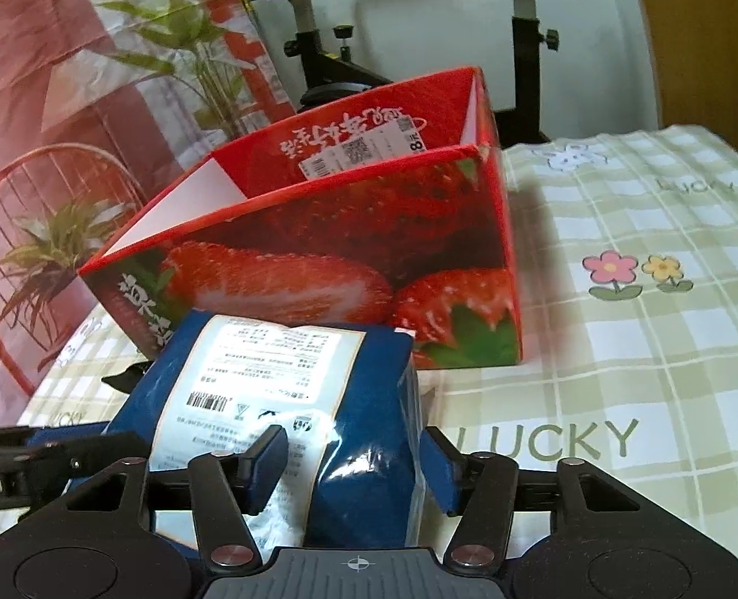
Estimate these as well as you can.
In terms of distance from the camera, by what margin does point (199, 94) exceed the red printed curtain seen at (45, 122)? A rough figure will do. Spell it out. twenty-eight centimetres
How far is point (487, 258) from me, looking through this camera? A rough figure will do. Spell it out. eighteen centimetres
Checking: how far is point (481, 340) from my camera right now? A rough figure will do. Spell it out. twenty-one centimetres
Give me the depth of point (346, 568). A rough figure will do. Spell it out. five centimetres
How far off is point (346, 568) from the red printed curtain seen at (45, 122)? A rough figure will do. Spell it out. eighty-three centimetres
